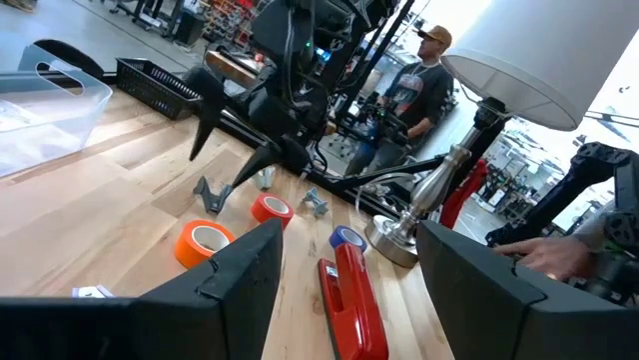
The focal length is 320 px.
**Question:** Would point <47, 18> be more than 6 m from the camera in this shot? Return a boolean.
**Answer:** False

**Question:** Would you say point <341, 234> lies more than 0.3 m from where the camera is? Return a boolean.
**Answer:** True

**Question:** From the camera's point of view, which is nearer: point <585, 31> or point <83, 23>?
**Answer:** Point <585, 31>.

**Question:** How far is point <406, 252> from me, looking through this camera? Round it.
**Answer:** 0.64 m.

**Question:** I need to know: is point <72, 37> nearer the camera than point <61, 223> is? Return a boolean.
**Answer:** False

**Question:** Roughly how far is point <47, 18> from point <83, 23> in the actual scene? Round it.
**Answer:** 0.51 m.

